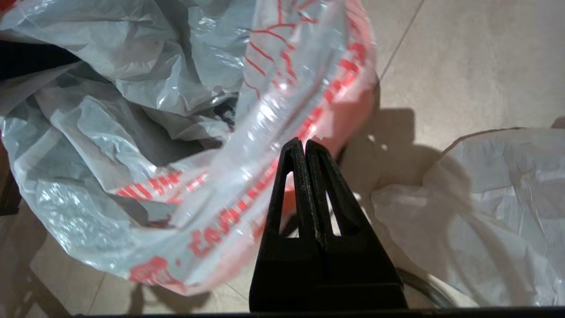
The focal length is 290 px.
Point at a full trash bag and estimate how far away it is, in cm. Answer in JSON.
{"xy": [494, 199], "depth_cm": 28.3}
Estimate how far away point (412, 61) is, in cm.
40.1
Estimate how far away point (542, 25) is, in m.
0.36
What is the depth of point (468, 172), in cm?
32.4
